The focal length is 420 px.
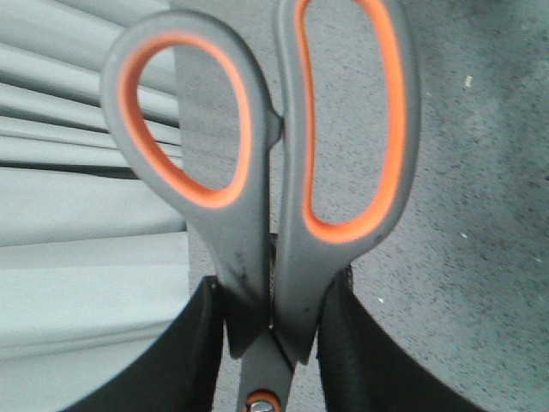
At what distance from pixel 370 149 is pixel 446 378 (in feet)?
0.650

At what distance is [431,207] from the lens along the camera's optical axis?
33.9 centimetres

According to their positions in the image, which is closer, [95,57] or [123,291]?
[123,291]

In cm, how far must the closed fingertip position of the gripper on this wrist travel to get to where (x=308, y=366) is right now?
33.4

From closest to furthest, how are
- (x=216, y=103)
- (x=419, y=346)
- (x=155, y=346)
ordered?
(x=155, y=346) → (x=419, y=346) → (x=216, y=103)

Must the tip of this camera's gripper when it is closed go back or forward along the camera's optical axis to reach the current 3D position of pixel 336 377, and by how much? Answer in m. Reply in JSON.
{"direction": "back", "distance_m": 0.027}

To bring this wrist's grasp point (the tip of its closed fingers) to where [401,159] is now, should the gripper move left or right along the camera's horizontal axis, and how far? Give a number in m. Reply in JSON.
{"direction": "right", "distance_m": 0.029}

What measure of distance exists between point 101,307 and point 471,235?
0.442 meters

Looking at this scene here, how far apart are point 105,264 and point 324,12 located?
1.347 ft

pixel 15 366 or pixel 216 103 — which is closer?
pixel 15 366

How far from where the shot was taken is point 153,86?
2.488 feet

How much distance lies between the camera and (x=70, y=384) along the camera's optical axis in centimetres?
48.1

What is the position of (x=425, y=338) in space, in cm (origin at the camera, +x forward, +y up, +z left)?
(32.6, -11.4, -11.5)

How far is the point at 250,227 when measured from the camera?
10.1cm

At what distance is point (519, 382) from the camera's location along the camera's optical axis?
27.3 cm

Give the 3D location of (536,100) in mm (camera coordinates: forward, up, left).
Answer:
(290, 60, -178)

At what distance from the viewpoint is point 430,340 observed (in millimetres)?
323

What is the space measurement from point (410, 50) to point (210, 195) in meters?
0.057

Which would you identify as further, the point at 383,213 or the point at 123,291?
the point at 123,291

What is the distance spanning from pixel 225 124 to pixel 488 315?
0.429 m

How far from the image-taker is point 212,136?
2.093 ft

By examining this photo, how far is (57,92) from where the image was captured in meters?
0.651

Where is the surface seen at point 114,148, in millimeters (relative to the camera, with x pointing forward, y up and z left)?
(661, 62, 250)

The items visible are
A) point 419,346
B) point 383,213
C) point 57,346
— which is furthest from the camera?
point 57,346

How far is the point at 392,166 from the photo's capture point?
0.323ft

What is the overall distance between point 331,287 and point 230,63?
57mm

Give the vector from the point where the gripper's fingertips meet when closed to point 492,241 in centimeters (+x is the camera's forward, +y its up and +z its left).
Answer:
(18.2, -0.4, -15.3)
